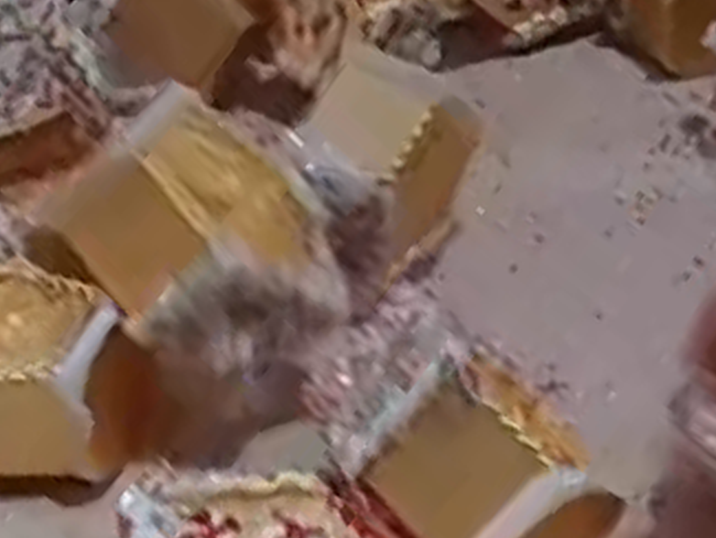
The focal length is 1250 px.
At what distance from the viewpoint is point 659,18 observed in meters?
0.537

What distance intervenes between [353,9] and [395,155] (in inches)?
4.69

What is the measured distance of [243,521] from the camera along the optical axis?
0.993 ft

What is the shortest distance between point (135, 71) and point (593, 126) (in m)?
0.200

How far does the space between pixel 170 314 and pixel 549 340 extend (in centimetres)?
13.4

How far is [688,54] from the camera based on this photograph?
534mm

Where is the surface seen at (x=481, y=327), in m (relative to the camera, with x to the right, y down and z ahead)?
(0.043, 0.020, 0.431)

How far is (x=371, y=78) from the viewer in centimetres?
41.4

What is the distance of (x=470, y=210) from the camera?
0.476m

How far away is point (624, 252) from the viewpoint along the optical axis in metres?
0.454

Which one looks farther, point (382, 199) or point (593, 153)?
point (593, 153)

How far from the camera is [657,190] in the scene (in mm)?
480

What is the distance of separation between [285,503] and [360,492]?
1.8 cm

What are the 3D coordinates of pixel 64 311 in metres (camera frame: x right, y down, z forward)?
(-0.087, 0.013, 0.379)

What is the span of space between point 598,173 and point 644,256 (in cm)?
5.7

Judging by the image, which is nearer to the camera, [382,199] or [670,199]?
[382,199]

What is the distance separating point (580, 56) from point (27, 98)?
10.04 inches

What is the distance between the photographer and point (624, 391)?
0.395 m

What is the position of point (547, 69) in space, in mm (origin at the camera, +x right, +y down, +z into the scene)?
(84, -88, 553)

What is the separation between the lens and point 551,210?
476 mm
